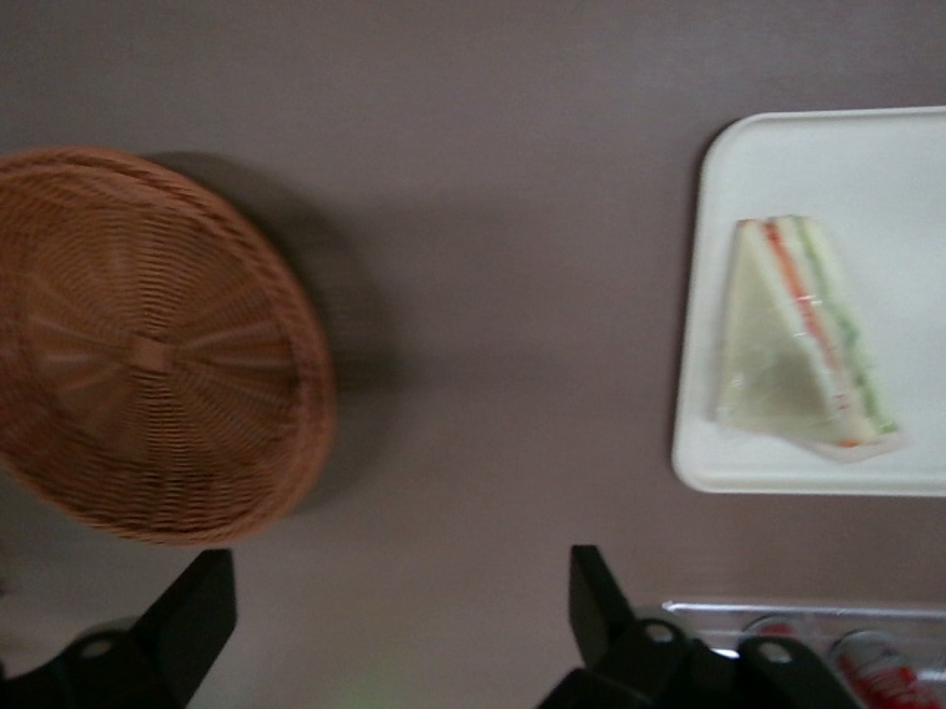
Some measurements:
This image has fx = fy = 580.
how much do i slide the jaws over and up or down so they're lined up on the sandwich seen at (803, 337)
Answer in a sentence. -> Lining up the fingers on the sandwich seen at (803, 337) means moving them 23.8 centimetres to the right and 3.1 centimetres up.
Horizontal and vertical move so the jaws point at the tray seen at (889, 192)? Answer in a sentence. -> For the TCP to aim directly at the tray seen at (889, 192), the required in-plane correction is 27.0 centimetres to the right and 12.4 centimetres up.
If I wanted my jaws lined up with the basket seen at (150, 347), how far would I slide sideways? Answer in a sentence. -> The lateral move that lines the hand up with the basket seen at (150, 347) is 22.9 centimetres to the left.
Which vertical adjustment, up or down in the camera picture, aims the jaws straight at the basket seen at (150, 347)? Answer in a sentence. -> In the gripper's camera frame, the direction toward the basket seen at (150, 347) is up.
